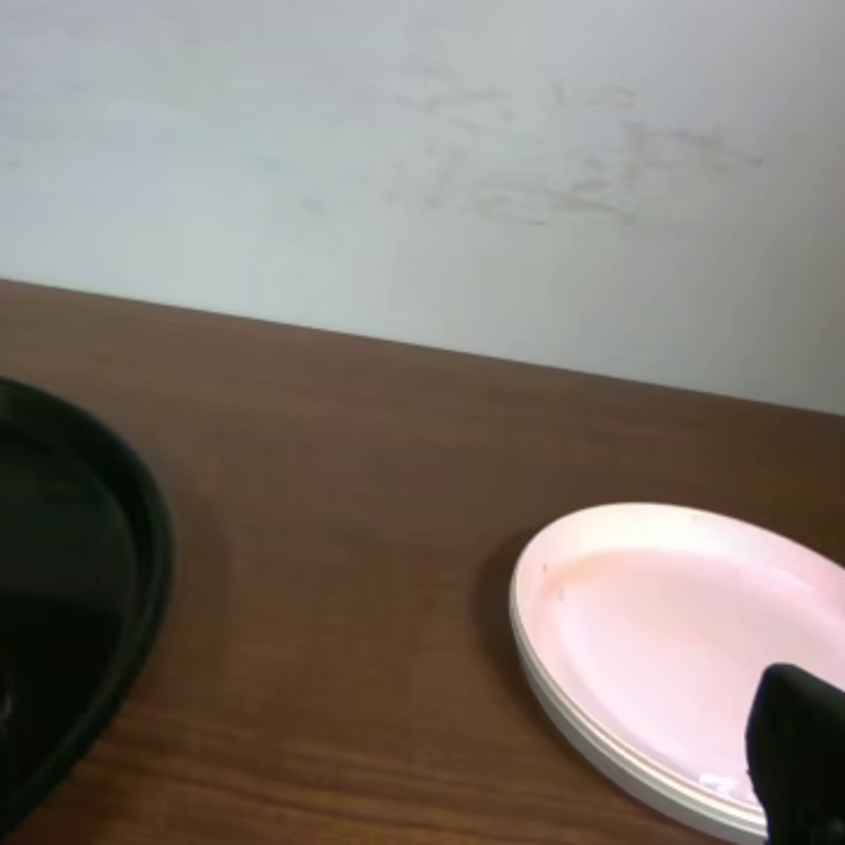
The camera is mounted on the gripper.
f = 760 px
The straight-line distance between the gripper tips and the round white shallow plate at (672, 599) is 33.2 centimeters.
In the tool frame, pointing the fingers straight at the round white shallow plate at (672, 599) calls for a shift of 14.7 centimeters right and 17.2 centimeters down.
